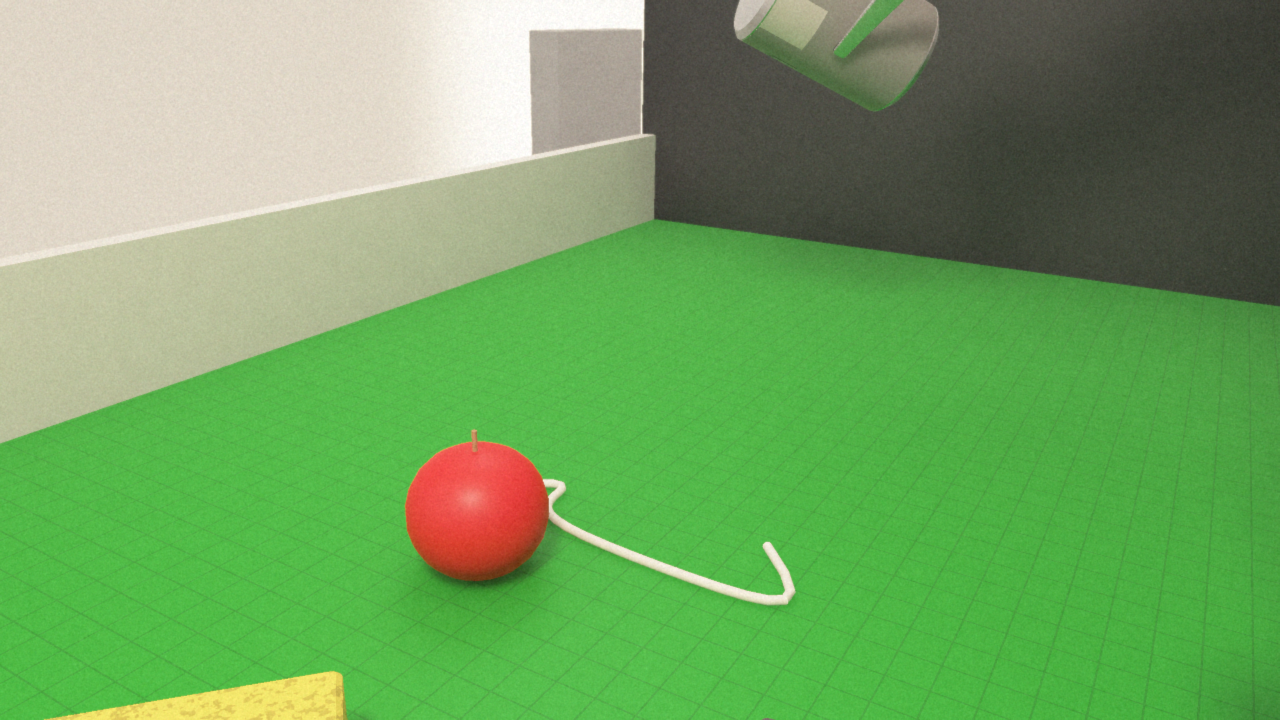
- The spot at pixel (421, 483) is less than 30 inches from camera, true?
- Yep.
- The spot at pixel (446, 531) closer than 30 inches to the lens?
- Yep.
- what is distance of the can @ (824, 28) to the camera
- About 22.5 inches.
